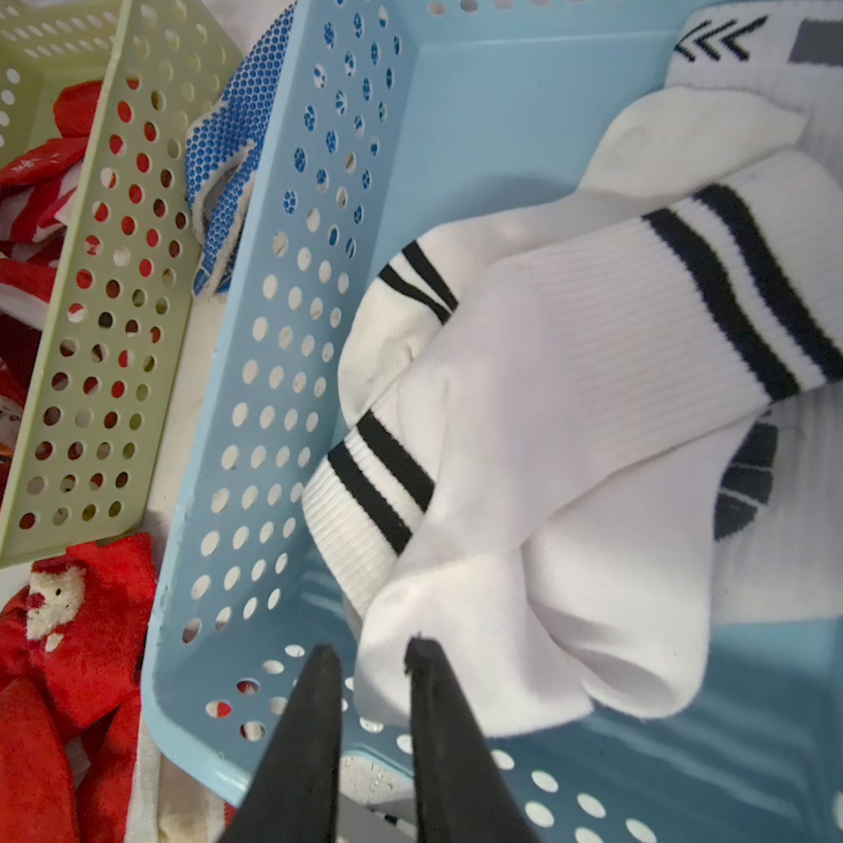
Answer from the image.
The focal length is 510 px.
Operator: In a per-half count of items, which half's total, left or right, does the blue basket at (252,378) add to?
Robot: Left
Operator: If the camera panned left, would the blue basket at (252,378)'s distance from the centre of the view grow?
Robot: No
